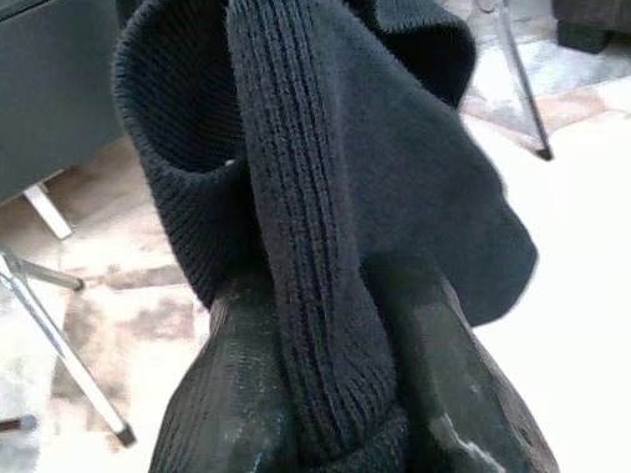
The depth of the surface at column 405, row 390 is 61 mm.
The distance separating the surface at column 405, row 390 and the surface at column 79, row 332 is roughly 1103 mm.
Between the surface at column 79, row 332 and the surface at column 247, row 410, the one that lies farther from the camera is the surface at column 79, row 332.
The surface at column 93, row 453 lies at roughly 838 mm from the camera.
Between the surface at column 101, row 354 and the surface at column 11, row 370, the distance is 198 mm.
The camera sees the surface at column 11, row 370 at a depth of 987 mm.
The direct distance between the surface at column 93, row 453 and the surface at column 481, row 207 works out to 916 mm.
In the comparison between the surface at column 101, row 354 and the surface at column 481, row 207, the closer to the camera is the surface at column 481, row 207.
